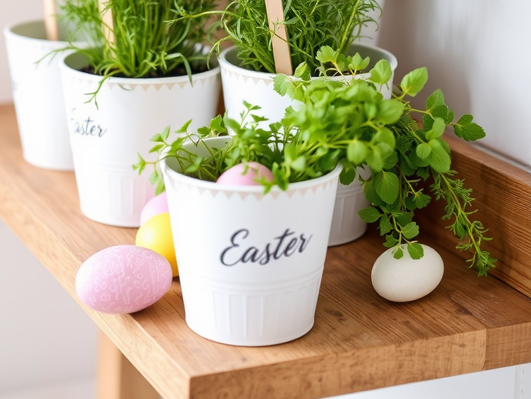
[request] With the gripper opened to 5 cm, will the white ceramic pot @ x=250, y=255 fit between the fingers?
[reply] no
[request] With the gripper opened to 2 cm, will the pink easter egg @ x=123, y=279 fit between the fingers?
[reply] no
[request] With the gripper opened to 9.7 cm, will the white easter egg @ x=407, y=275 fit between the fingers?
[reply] yes
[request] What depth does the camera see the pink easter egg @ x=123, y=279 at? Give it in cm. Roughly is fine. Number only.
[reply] 95
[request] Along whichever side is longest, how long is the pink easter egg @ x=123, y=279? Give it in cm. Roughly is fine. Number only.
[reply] 6
